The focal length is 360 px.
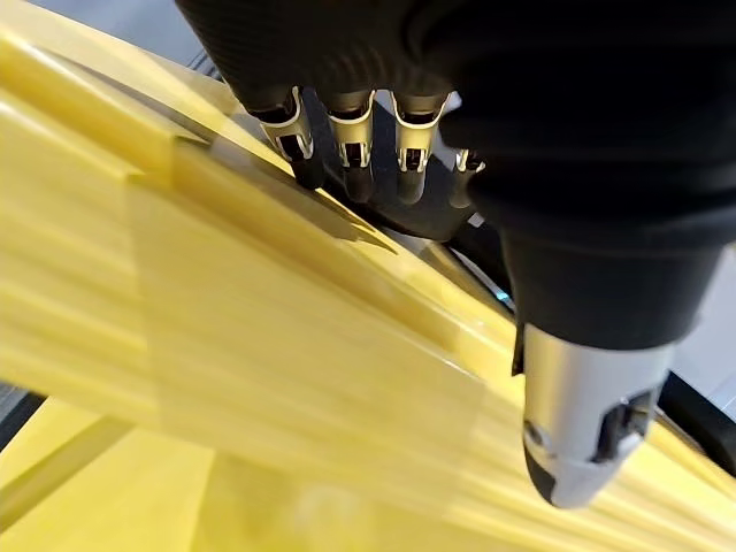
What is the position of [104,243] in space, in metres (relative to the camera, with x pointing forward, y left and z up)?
(0.078, 0.059, 0.012)

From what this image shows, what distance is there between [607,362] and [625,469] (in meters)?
0.10

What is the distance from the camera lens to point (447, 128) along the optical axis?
2.46 inches

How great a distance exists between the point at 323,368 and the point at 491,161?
68 millimetres

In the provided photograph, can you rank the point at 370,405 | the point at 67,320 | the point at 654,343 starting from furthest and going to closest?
the point at 370,405 > the point at 67,320 > the point at 654,343

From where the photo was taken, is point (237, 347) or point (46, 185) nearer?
point (46, 185)

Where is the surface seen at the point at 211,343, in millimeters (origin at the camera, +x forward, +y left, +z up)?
(91, 42, -12)

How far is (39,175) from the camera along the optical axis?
0.07 m

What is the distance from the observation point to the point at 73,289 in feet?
0.27

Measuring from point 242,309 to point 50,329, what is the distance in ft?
0.14

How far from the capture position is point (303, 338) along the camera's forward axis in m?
0.10

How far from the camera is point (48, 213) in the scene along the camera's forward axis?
0.240ft

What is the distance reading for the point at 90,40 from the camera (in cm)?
11.2

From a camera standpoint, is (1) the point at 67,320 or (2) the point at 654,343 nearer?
(2) the point at 654,343

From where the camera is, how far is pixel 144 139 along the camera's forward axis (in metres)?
0.08

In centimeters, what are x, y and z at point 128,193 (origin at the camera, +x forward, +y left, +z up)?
(7.5, 5.2, 2.2)

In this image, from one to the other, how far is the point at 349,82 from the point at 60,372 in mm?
97

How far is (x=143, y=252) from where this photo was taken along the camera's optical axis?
3.14 inches

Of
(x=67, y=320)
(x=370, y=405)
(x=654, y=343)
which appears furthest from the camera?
(x=370, y=405)

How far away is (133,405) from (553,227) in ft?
0.35

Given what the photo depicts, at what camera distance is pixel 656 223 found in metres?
0.05

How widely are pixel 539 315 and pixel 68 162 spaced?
0.10 m
